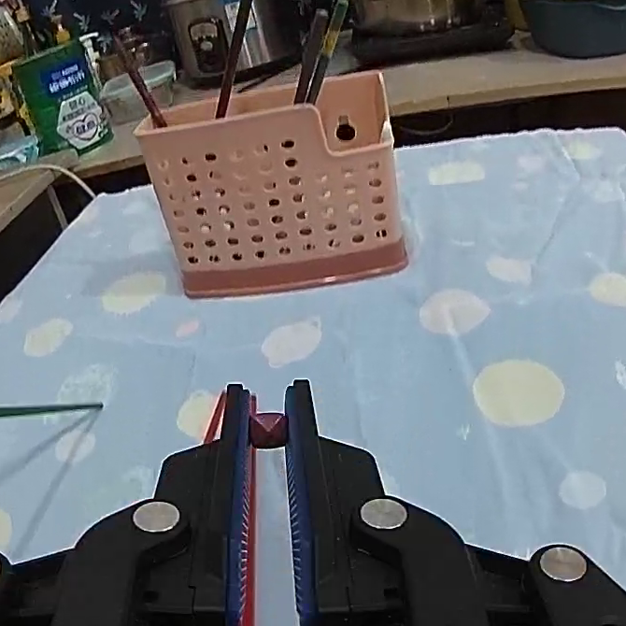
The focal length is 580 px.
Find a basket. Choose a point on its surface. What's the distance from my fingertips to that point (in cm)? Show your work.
Where the fingertips would meet: pixel (273, 419), depth ~ 12.9 cm
Basket: pixel (282, 194), depth ~ 41.7 cm
Ahead = object depth - fingertip depth = 41.7 - 12.9 = 28.8 cm
Right of the fingertips ~ 0.9 cm
Down from the fingertips ~ -8.3 cm
Straight-line distance = sqrt(ahead**2 + right**2 + down**2) = sqrt(28.8**2 + 0.9**2 + (-8.3)**2) = 30.0 cm
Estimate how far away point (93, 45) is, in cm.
134.6
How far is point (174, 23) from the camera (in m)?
1.034
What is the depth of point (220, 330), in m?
0.423
